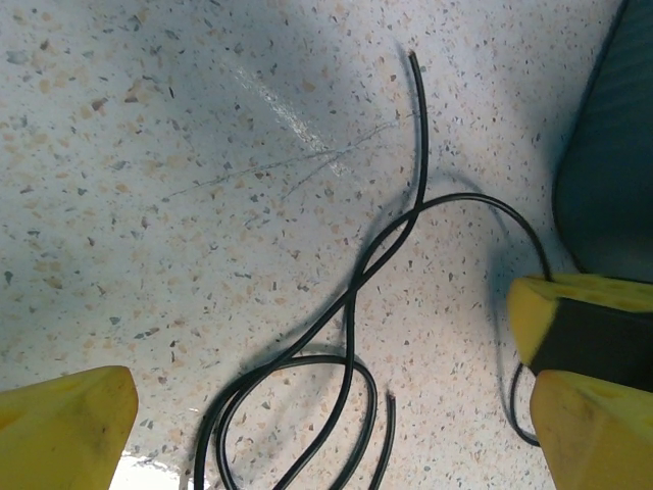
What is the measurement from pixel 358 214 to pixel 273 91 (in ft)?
0.19

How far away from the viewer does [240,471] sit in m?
0.14

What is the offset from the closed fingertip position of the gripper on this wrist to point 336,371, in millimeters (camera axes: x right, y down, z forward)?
(3, 16, 65)

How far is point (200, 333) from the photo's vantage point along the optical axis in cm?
12.9

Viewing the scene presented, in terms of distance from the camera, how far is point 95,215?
0.367ft

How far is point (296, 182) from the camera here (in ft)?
0.48

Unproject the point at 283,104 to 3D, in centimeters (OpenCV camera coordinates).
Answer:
(-1.5, -5.0, 14.1)

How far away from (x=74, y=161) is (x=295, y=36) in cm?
8.5

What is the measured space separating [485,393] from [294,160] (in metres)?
0.16

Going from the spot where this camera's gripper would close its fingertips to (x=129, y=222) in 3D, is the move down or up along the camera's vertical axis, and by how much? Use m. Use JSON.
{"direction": "up", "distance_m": 0.041}

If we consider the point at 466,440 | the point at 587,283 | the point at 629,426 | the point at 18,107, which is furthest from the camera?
the point at 466,440

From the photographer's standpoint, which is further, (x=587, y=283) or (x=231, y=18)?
(x=587, y=283)

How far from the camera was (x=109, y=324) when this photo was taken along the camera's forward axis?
11.5cm

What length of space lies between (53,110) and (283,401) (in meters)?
0.12

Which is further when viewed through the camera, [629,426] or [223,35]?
[223,35]

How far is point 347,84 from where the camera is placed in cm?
15.5

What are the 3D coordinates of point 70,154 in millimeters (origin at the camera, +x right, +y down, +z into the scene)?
(-70, -25, 108)

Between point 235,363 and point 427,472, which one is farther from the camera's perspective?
point 427,472

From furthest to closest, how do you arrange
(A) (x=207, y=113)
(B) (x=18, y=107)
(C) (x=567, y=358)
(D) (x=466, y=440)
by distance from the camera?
(D) (x=466, y=440), (C) (x=567, y=358), (A) (x=207, y=113), (B) (x=18, y=107)

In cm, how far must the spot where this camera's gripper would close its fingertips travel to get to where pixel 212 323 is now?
5.5

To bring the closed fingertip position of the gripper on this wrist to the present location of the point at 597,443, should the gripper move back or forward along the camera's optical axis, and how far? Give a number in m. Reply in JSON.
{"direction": "back", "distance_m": 0.021}

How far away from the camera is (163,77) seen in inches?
4.72

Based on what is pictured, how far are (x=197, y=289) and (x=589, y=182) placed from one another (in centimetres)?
20.8

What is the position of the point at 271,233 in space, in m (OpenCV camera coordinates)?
(-0.019, -0.004, 0.141)

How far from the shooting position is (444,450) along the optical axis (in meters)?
0.19

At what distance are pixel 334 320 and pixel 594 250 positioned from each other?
166mm

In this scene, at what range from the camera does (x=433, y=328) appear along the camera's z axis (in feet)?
0.61
